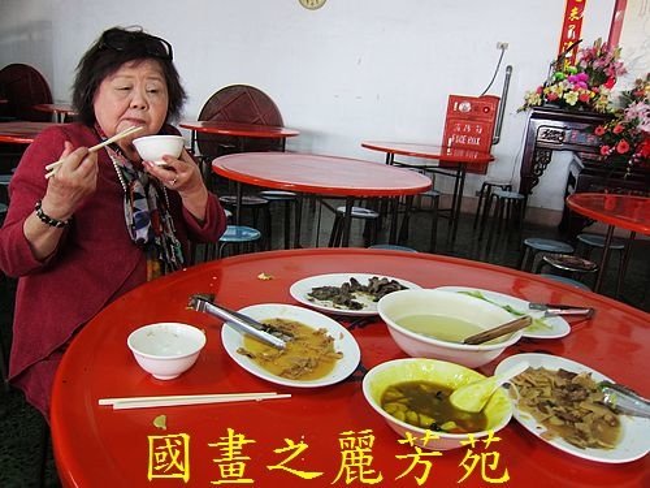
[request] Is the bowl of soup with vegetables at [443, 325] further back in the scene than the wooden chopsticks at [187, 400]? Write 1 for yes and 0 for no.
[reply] 1
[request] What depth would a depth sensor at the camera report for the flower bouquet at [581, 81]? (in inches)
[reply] 166.4in
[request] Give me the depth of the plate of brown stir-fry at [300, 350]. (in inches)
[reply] 39.9in
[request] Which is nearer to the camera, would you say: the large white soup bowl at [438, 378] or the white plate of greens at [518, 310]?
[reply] the large white soup bowl
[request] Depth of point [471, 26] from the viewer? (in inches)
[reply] 191.3in
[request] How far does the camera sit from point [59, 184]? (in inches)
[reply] 43.1in
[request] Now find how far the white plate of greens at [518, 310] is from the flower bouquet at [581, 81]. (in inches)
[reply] 132.8in
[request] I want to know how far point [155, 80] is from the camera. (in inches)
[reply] 53.8in
